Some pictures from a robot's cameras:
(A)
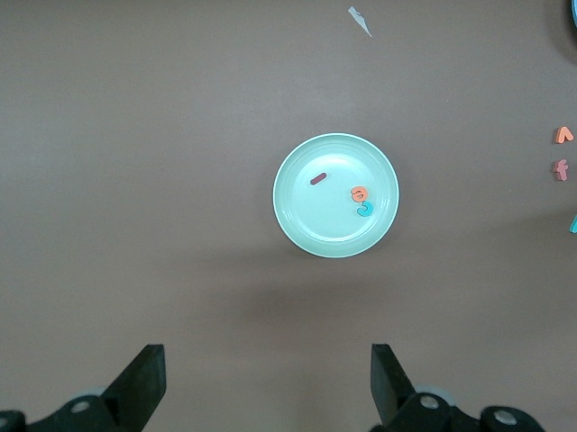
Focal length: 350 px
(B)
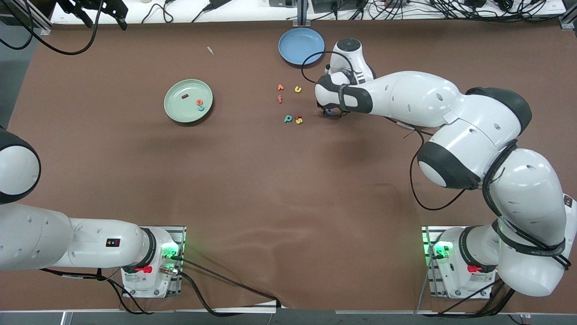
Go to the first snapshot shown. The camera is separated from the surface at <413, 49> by 0.539 m.
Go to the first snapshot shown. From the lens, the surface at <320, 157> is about 0.559 m away.
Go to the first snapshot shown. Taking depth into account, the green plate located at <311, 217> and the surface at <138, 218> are 0.293 m apart.
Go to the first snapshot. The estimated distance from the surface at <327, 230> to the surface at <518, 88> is 0.374 m.
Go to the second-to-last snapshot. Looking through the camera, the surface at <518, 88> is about 0.542 m away.
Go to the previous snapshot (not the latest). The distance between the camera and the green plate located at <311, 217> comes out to 0.574 m.
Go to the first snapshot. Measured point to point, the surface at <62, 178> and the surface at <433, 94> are 0.625 m apart.
